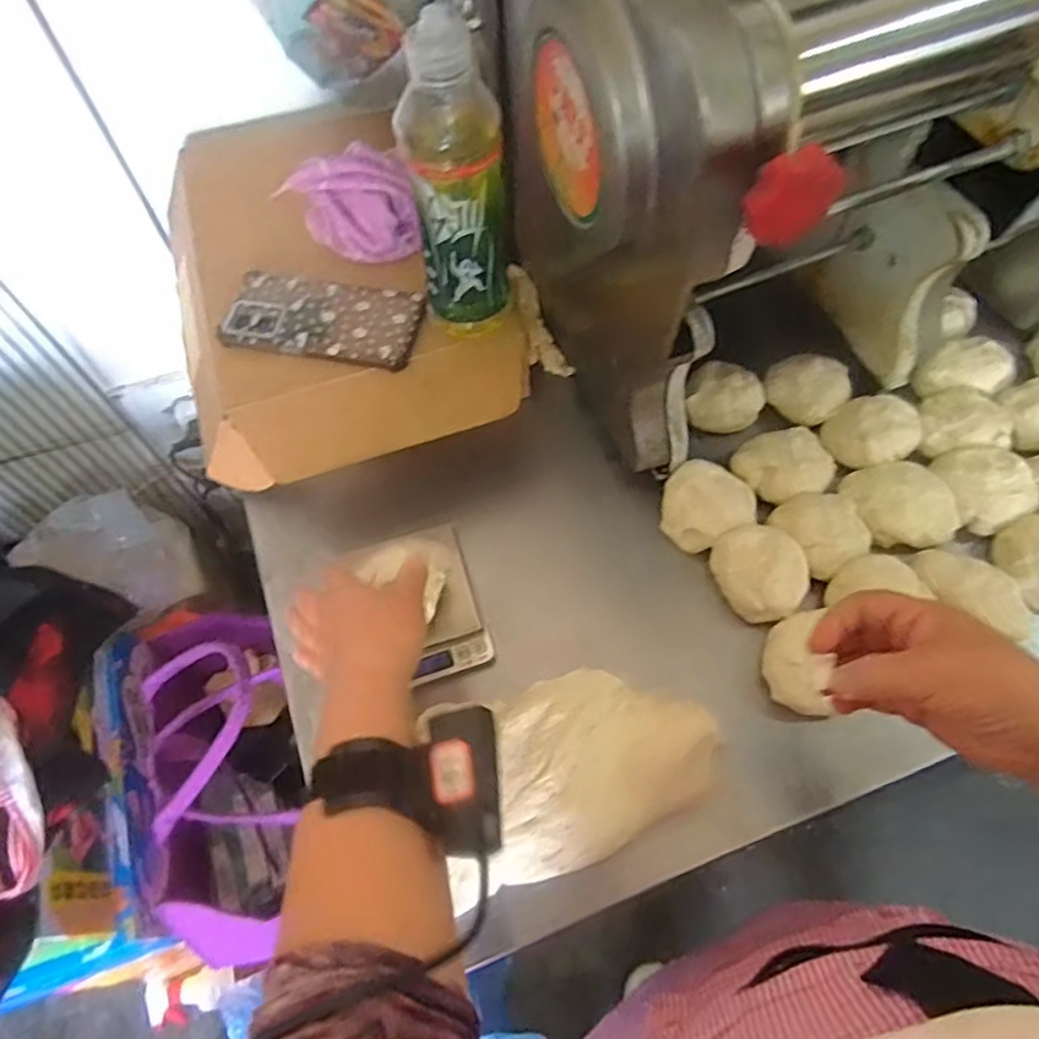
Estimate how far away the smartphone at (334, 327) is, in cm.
60.0
